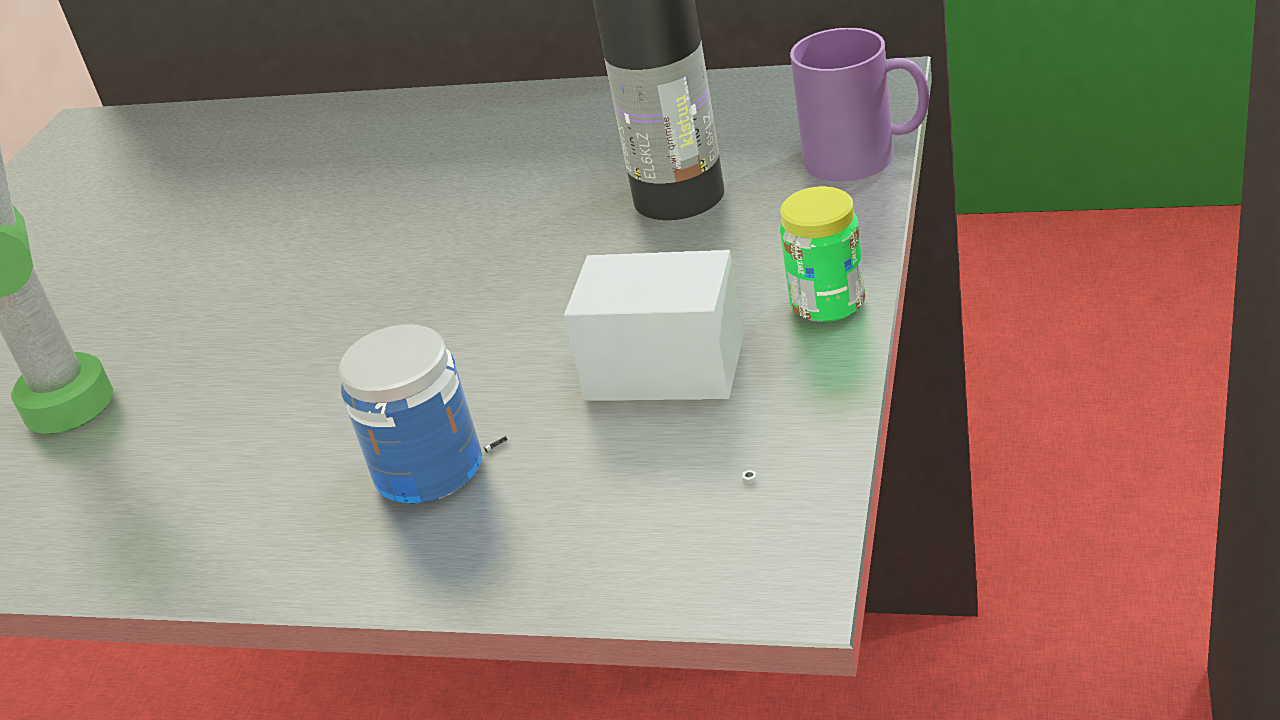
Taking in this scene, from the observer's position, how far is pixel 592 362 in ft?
3.912

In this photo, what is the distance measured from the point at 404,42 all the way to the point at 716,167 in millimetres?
575

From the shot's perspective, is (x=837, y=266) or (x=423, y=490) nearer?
(x=423, y=490)

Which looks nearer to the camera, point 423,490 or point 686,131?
point 423,490

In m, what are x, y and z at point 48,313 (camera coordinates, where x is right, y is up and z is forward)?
(-0.495, 0.039, 1.275)

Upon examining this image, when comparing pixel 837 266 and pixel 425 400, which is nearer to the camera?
pixel 425 400

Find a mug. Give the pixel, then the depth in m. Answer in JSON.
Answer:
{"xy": [848, 103], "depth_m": 1.374}

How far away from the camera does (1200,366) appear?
257.2 cm

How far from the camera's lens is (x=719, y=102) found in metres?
1.593

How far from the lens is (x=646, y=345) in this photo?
1172 mm

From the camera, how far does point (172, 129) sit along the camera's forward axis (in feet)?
5.812

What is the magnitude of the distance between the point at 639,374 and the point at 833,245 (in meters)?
0.184

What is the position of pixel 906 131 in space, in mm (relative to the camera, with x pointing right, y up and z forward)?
(249, 213, 1423)

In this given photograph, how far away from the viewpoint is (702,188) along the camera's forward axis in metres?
1.408

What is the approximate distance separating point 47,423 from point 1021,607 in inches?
56.36

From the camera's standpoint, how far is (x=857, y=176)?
1.419m

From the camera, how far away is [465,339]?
4.327 feet

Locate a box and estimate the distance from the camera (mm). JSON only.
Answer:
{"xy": [655, 326], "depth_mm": 1159}

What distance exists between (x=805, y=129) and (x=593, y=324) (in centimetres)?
36.2
